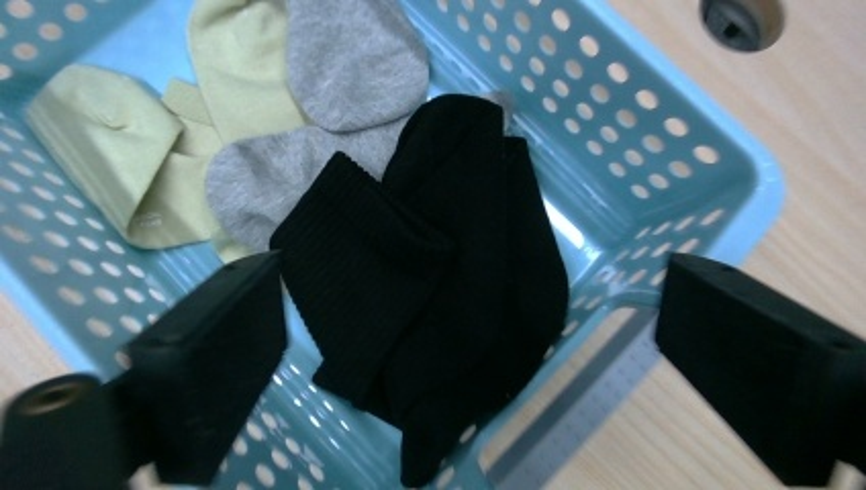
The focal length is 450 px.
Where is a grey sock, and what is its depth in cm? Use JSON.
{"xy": [356, 54], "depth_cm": 22.6}
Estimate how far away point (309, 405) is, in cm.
21.1
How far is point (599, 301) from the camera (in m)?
0.184
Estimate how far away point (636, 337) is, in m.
0.140
